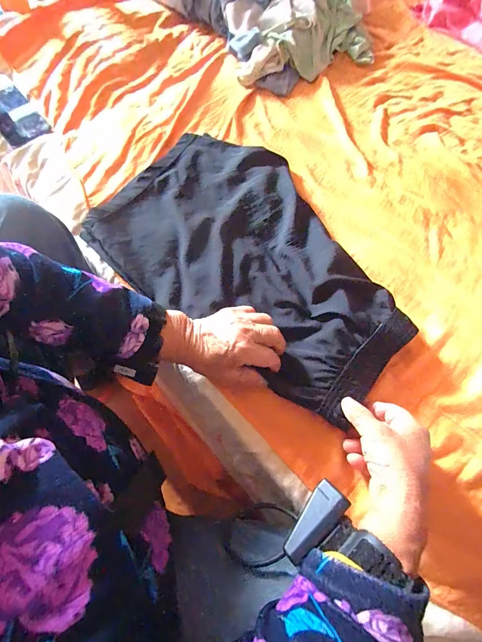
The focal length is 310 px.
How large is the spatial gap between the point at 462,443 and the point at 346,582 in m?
0.242

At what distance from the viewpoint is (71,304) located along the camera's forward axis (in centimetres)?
28.1

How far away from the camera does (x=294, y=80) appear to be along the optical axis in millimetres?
639

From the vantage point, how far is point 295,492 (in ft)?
1.124

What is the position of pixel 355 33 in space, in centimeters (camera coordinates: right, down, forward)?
(24.9, -62.6, 68.2)

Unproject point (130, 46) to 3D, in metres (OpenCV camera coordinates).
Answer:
(-0.226, -0.564, 0.643)

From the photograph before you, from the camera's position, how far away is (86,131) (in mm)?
555

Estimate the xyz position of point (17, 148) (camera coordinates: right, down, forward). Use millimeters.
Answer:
(-383, -296, 537)

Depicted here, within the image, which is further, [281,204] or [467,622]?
[281,204]

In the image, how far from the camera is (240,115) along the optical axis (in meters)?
0.591

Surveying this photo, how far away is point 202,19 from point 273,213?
0.587 metres

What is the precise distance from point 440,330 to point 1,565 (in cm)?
48.2

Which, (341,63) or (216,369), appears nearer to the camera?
(216,369)

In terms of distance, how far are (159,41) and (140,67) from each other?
0.338ft

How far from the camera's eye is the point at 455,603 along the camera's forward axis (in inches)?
12.12

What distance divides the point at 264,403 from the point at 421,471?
6.70 inches

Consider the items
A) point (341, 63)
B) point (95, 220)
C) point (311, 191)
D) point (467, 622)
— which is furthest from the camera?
point (341, 63)

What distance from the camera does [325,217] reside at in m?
0.494

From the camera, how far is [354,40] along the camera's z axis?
682 millimetres

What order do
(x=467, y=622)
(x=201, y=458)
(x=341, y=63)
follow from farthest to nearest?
(x=341, y=63)
(x=201, y=458)
(x=467, y=622)

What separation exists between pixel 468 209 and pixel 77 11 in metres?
0.853

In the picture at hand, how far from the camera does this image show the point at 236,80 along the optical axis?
0.639m

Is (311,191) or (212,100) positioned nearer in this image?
(311,191)
